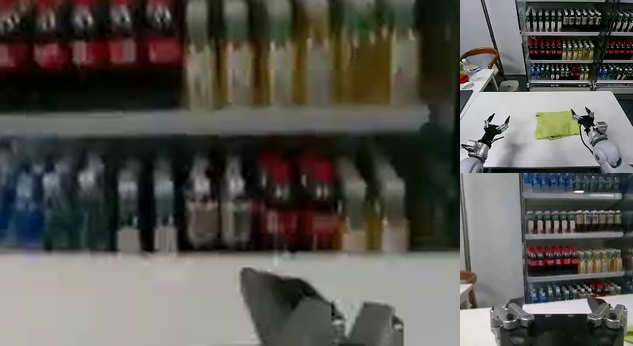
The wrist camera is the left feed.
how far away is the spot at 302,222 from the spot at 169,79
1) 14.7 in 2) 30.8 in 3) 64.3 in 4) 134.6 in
1
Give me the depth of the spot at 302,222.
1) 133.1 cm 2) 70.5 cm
1
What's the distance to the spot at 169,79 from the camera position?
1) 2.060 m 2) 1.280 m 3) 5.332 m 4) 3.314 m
2
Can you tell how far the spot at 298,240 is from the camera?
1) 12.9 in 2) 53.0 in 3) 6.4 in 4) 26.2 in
2
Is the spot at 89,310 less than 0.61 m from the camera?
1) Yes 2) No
1
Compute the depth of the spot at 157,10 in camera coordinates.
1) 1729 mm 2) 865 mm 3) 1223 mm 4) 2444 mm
3
